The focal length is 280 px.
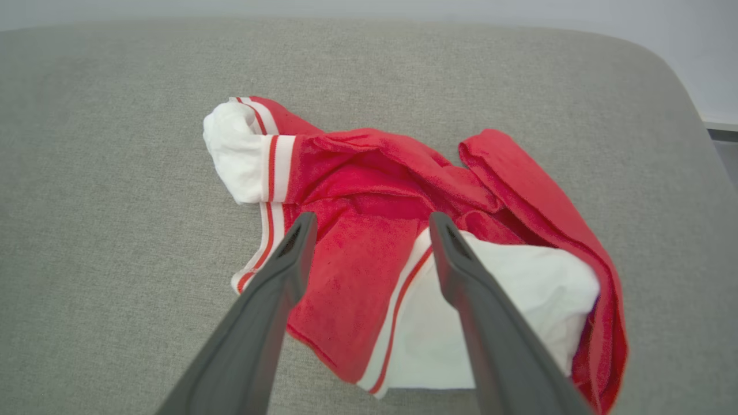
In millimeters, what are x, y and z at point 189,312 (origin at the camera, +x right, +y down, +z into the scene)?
(-127, 77, 198)

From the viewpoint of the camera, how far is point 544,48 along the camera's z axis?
30.6 cm

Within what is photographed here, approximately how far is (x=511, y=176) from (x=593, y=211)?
90mm

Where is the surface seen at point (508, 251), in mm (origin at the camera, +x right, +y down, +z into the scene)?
(78, 25, 153)

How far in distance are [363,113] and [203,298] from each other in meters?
0.200

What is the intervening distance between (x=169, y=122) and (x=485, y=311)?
0.309 metres

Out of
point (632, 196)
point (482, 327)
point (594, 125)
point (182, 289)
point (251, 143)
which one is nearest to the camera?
point (482, 327)

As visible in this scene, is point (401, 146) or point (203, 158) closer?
point (401, 146)

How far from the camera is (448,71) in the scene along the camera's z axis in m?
0.284

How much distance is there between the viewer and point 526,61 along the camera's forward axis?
29.5 cm

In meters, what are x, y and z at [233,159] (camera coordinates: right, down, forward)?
(-0.083, -0.028, 0.175)

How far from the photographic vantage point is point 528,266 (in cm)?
14.8

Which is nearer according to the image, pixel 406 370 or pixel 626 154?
pixel 406 370

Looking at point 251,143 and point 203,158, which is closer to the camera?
point 251,143

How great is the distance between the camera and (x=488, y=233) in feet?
0.604

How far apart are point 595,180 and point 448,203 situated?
143mm

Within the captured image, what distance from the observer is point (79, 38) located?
0.348 meters

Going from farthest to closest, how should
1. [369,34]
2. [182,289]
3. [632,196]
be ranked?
[369,34] > [632,196] > [182,289]

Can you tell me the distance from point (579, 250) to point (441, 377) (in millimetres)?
106

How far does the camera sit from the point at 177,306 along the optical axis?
199mm

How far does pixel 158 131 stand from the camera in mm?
259

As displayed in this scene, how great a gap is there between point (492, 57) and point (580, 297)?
257 mm

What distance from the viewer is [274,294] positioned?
0.075 m
